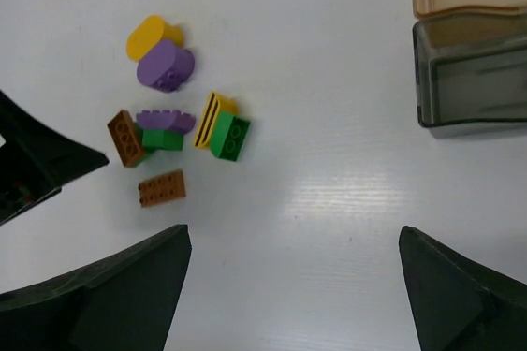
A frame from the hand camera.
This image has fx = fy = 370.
1. Which half of the frame is the better place to drop a tool that must not touch the purple lego at (167,65), right or left? Return JSON.
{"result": "right"}
2. Sweeping upward from the bottom border of the picture, would the small green brick at (231,128) be reached after the purple lego at (167,65)? Return JSON.
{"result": "no"}
